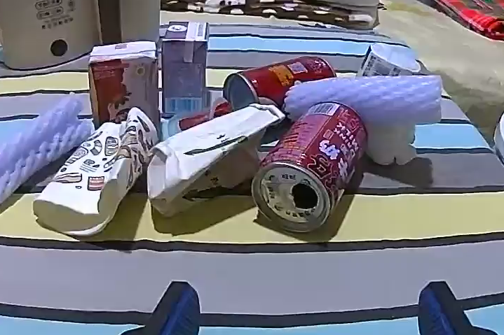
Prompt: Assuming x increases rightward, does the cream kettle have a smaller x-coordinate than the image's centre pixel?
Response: Yes

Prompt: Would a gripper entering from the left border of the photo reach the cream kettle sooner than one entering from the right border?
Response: Yes

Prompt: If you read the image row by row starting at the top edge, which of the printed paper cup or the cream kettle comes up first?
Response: The cream kettle

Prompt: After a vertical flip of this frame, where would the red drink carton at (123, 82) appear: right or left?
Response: Left

